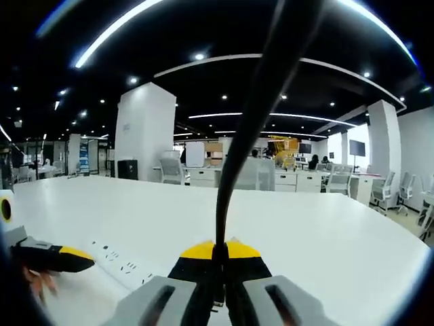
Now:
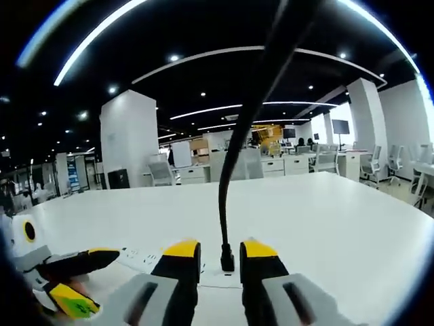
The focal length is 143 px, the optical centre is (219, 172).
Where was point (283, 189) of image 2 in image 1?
[296, 208]
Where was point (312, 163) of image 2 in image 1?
[325, 182]
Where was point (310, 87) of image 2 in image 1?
[332, 103]
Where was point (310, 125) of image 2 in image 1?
[327, 143]
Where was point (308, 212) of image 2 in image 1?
[321, 241]
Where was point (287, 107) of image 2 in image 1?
[306, 122]
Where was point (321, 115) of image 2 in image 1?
[339, 133]
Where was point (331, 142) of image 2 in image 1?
[346, 163]
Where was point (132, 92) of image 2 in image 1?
[153, 85]
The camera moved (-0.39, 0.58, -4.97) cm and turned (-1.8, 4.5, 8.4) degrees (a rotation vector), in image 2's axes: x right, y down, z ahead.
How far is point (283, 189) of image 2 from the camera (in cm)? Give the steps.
In image 1: (296, 208)
Lens distortion: too large to triangulate
Depth by eye: about 48.3 cm
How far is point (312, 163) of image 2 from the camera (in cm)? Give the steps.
In image 1: (325, 182)
Lens distortion: too large to triangulate
Depth by eye: about 199.8 cm
